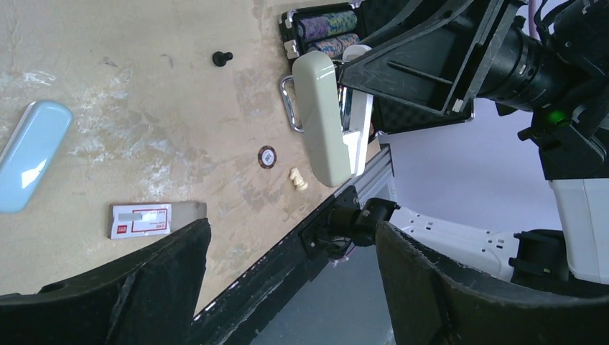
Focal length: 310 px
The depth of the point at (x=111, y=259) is 35.6 cm.
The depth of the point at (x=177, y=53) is 40.2 cm.
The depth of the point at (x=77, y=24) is 32.1 cm.
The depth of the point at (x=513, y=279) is 43.5 cm.
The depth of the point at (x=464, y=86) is 22.3 cm.
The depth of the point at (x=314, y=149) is 23.2 cm.
